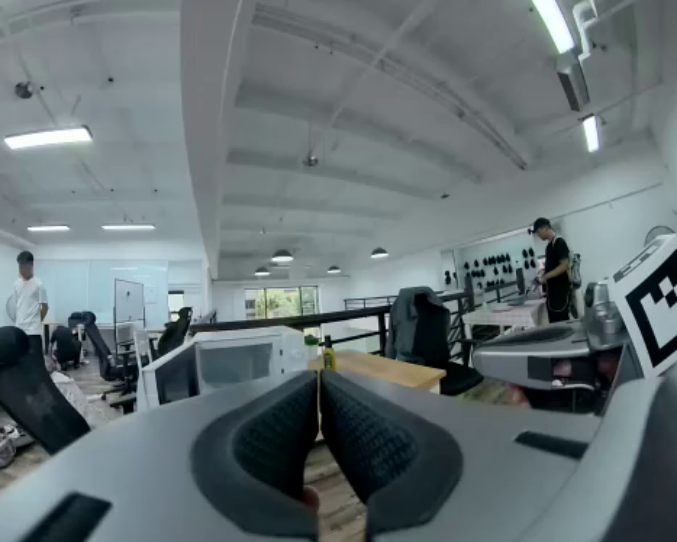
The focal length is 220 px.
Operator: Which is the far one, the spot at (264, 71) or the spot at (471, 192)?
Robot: the spot at (471, 192)
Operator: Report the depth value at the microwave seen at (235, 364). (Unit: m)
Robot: about 0.82 m
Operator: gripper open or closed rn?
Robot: Closed or nearly closed, tips together
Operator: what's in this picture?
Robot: A wide-angle wrist camera view of a bright, white-walled office or workshop, with office chairs, desks, railings, a white microwave-like box, one person standing on the left and another working at a table on the right.
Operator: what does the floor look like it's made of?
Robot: Wood or wood-look planks
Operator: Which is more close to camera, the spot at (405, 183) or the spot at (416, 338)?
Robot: the spot at (416, 338)
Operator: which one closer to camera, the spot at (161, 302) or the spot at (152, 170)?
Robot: the spot at (152, 170)
